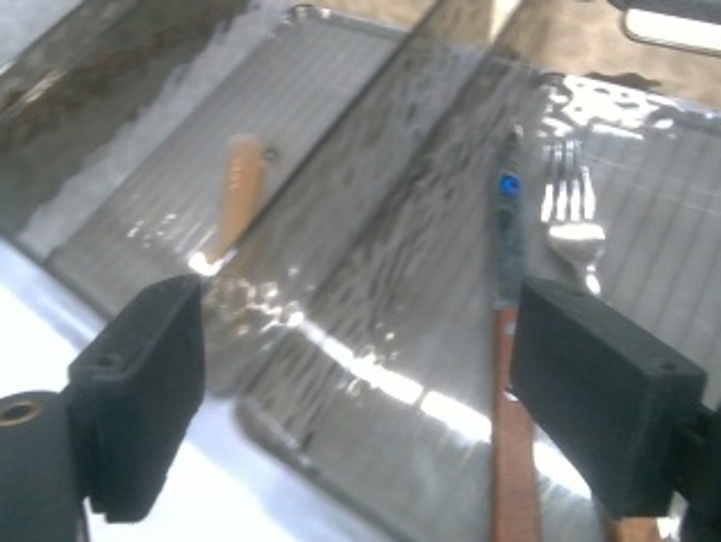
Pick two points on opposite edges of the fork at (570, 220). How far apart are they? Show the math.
Physical size ~ 2.3 cm
Endpoints: (548, 226), (595, 215)
Size in pixels = sqrt((595 - 548)**2 + (226 - 215)**2) = 48 px
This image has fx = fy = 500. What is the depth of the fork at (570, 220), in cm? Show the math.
Distance = focal length * physical size / size in pixels = 500 * 2.3 / 48 = 24.0 cm
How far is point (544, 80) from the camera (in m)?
0.281
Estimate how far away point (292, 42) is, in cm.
34.3
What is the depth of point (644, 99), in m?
0.263
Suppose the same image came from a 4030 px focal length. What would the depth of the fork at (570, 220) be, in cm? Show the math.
Distance = focal length * physical size / size in pixels = 4030 * 2.3 / 48 = 193.1 cm
